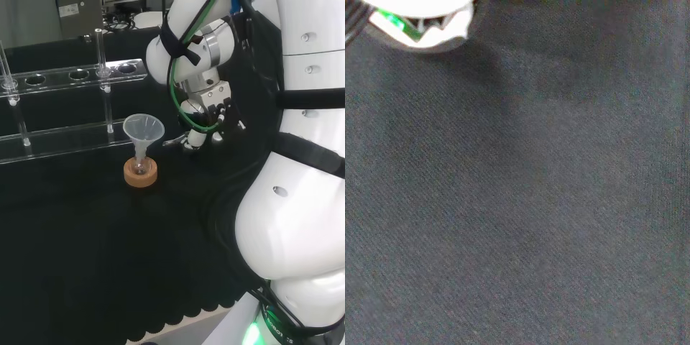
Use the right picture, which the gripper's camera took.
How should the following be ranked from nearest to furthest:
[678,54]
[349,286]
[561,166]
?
[349,286] → [561,166] → [678,54]

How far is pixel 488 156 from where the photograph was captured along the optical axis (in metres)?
0.115

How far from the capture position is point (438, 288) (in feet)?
0.329

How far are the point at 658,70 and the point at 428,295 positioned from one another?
0.094 meters

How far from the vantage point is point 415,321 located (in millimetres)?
97

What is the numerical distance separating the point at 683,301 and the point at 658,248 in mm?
13

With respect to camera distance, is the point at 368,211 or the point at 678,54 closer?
the point at 368,211

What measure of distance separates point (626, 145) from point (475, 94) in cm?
4.4

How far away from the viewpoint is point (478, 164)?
0.114 m

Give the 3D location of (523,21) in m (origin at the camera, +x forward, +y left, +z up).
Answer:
(0.135, -0.002, 0.046)

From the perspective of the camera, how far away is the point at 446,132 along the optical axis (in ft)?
0.381

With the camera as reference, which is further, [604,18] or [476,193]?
[604,18]

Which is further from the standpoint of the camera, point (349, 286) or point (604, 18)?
point (604, 18)

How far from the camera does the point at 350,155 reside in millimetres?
109

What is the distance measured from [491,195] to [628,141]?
0.139 ft

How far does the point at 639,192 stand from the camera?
4.66 inches

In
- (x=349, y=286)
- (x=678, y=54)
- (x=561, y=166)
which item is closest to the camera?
(x=349, y=286)

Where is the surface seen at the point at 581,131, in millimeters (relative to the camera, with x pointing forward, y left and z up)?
(123, -18, 12)

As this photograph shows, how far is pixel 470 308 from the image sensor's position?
0.326ft

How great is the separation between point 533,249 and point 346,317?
1.75 inches

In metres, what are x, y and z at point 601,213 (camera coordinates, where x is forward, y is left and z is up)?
(0.114, -0.022, -0.011)

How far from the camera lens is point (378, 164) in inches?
4.31
